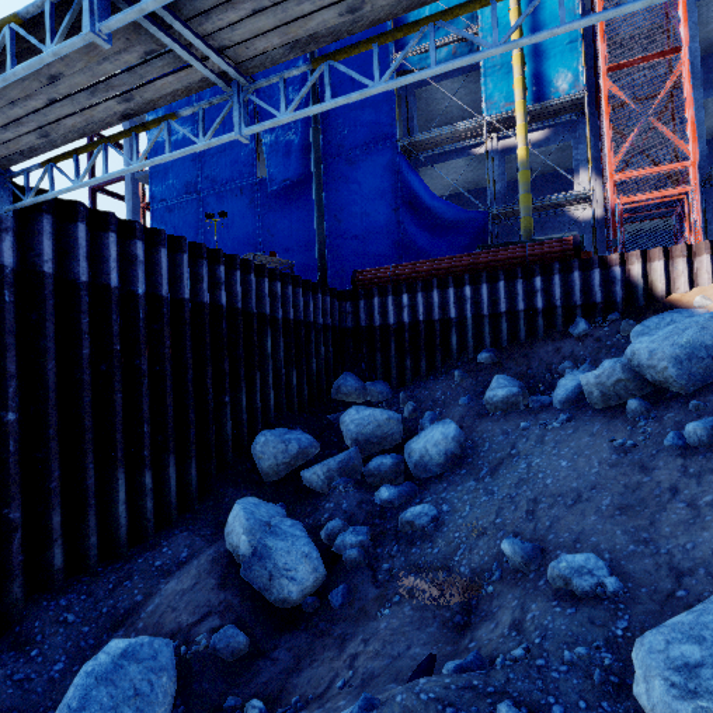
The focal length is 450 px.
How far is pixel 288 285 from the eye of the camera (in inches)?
483

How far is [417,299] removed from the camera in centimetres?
1398

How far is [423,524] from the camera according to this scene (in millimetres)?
7112

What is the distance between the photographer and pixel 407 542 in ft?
23.2

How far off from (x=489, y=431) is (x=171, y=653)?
662 cm

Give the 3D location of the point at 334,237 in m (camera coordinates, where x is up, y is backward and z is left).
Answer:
(5.80, -22.41, 0.98)

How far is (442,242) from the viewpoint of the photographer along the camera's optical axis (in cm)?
1962

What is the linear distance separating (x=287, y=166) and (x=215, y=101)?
1985cm

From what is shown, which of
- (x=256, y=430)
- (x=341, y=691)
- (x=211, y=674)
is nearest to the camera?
(x=341, y=691)

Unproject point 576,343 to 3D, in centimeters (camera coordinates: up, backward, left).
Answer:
(34, -1134, -578)

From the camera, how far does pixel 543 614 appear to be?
4131 millimetres

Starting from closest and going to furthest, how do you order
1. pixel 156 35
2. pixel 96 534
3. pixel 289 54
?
pixel 156 35, pixel 289 54, pixel 96 534

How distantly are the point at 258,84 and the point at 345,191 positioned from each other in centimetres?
1844

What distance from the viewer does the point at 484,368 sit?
12.4 meters

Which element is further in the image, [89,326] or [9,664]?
[89,326]

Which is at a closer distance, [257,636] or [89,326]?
[257,636]

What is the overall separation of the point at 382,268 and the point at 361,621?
1100 cm

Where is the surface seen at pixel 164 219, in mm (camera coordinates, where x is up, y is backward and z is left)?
(8010, -27700, 11139)

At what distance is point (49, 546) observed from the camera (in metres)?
6.66

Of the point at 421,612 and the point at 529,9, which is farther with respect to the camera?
the point at 421,612

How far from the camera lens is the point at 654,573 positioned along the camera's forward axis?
4040mm

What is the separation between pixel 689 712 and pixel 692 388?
5.83m

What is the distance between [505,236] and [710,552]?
18.5 meters
